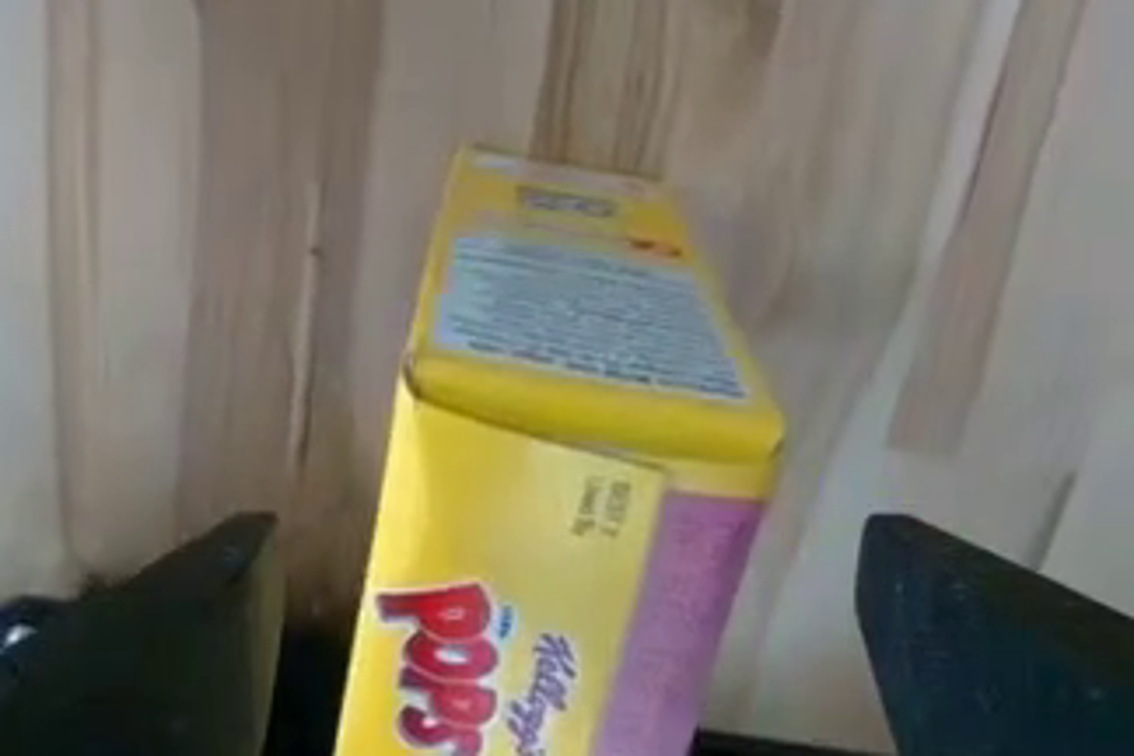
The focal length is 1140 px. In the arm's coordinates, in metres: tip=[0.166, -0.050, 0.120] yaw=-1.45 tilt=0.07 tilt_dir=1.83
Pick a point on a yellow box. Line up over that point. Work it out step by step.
Yellow box: at (589, 421)
Going straight down, the gripper lands at: (586, 507)
Error right in the image ≈ 0.000 m
Error up in the image ≈ 0.009 m
Image right, in the arm's axes = (cos(yaw), sin(yaw)) = (cos(-1.45), sin(-1.45)) = (0.121, -0.993)
Image up, in the arm's axes = (-sin(yaw), cos(yaw)) = (0.993, 0.121)
Move = error right · image right + error up · image up = 0.000 · (0.121, -0.993) + 0.009 · (0.993, 0.121) = (0.009, 0.001) m
Target = tip + move = (0.166, -0.050) + (0.009, 0.001) = (0.175, -0.049) m
Length of the move = √(0.009² + 0.001²) = 0.009 m
Already lined up (within 0.02 m)? 0.009 < 0.02, so yes
